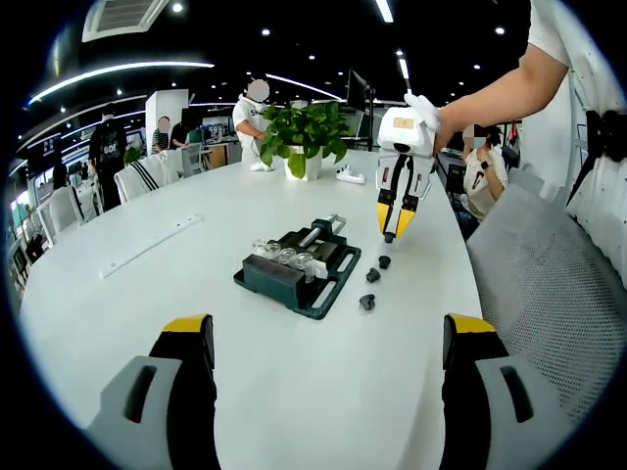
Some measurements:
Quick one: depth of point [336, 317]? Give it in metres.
approximately 0.216 m

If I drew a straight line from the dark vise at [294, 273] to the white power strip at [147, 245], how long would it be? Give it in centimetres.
approximately 36.4 cm

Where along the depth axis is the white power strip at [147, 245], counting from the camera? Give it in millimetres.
approximately 323 mm

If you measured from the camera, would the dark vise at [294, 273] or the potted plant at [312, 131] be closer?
the dark vise

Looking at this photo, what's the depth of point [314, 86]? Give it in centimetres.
approximately 467.9 cm

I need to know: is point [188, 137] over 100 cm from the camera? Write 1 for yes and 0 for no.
1

